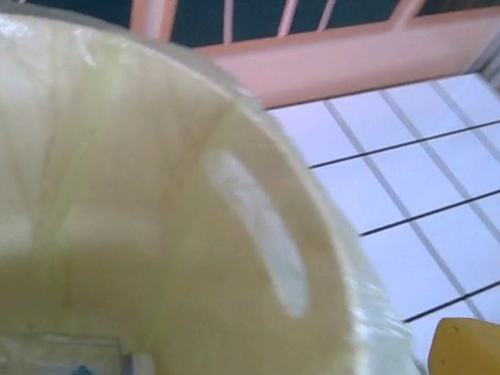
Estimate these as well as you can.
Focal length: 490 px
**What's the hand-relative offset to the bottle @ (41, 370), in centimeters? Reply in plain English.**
Relative to the jaws and in their own frame, the bottle @ (41, 370) is 11.3 cm left, 24.6 cm down and 20.2 cm forward.

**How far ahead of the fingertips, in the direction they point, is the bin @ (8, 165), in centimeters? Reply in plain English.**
Measured along the approach axis, the fingertips are short of the bin @ (8, 165) by 18.9 cm.

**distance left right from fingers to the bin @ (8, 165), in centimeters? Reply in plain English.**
Measured sideways from the fingers, the position of the bin @ (8, 165) is 10.5 cm left.

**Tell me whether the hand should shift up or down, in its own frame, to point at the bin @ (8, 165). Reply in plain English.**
In the end effector's frame, the vertical direction toward the bin @ (8, 165) is down.

